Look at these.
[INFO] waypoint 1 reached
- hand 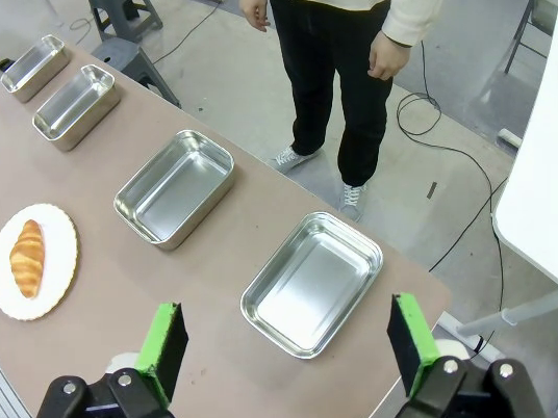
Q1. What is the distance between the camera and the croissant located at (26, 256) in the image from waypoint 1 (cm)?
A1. That's 54.6 cm.

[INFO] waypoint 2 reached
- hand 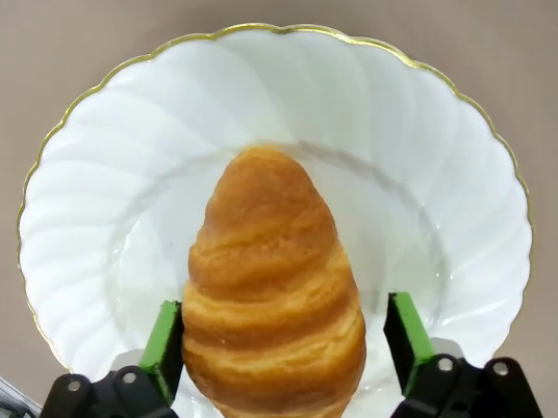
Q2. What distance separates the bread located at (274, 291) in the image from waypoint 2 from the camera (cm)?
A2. I'd say 10.8 cm.

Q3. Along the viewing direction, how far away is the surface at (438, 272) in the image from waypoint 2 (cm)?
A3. Roughly 13.9 cm.

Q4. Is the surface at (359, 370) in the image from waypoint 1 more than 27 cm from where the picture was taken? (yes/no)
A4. yes

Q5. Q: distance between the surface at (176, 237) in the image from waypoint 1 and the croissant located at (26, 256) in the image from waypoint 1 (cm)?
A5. That's roughly 28.6 cm.

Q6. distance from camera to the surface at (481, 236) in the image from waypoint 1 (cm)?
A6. Maybe 145.9 cm.

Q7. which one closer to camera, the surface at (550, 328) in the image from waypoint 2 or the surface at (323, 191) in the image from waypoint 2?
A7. The surface at (323, 191) in the image from waypoint 2.

